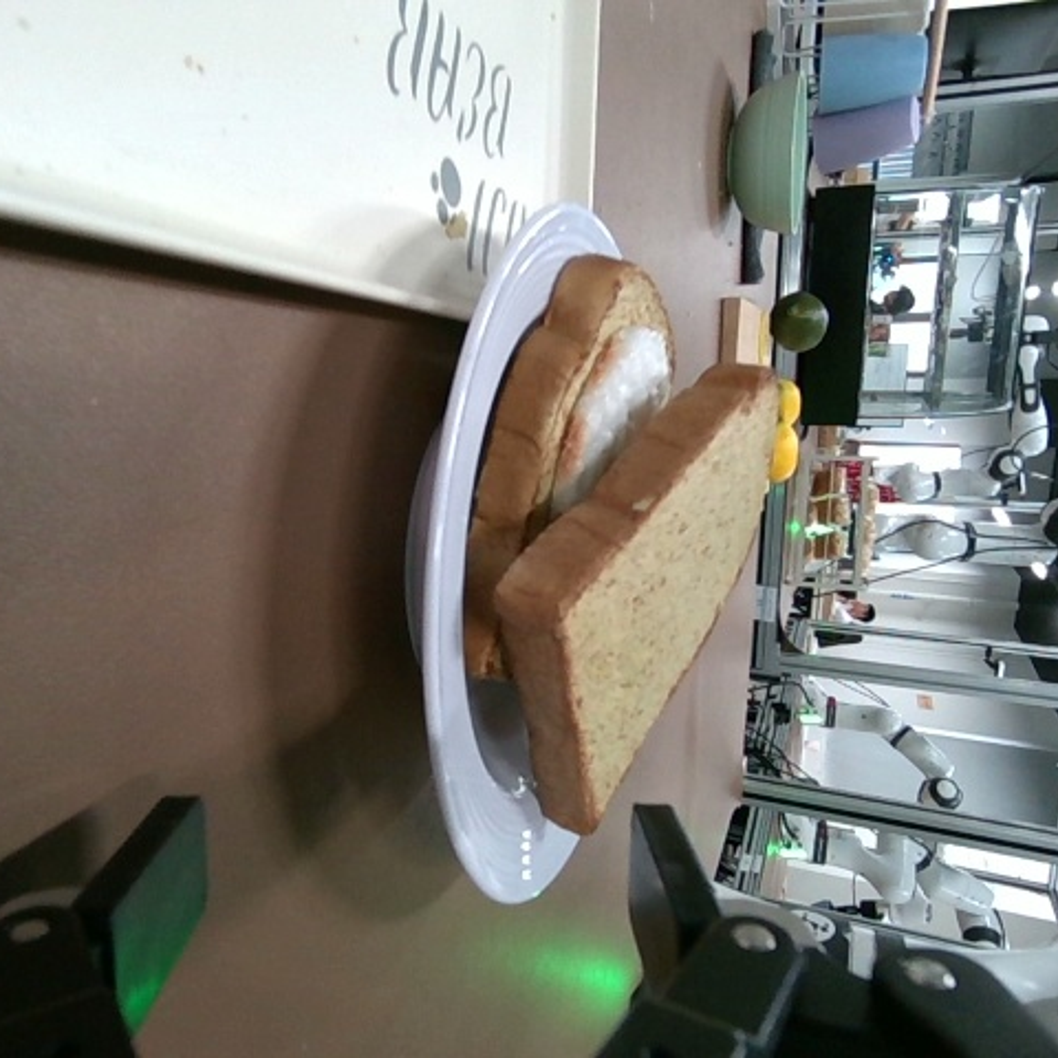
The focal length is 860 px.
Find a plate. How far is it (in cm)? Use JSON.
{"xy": [512, 849], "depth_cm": 25.4}
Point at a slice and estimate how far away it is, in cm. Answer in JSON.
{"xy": [609, 605], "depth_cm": 22.8}
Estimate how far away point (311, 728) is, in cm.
20.7
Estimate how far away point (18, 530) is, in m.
0.130
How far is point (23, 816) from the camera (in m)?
0.134
